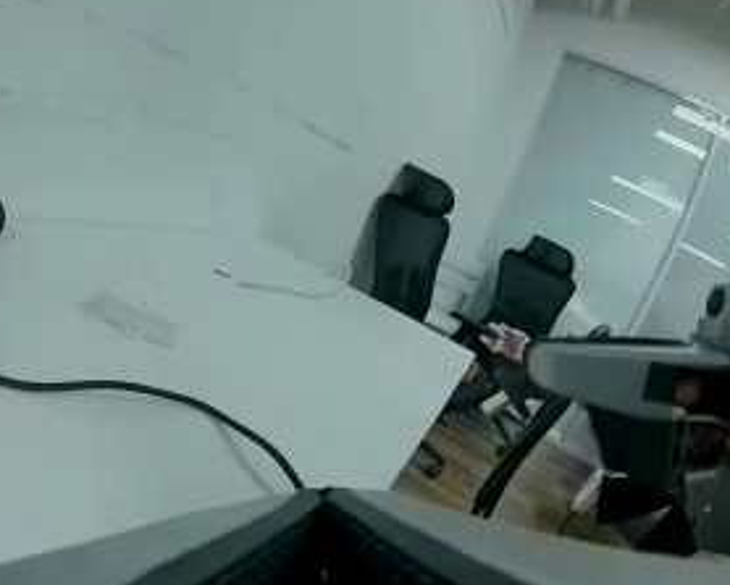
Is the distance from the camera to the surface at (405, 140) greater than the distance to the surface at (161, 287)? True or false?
true
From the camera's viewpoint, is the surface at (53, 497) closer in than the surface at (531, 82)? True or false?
true
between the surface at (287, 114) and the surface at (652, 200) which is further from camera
the surface at (652, 200)
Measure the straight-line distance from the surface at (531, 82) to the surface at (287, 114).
about 227 cm
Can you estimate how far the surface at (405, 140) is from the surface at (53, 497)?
about 156 cm
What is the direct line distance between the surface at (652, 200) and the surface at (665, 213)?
about 12 cm
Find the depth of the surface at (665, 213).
about 224 cm
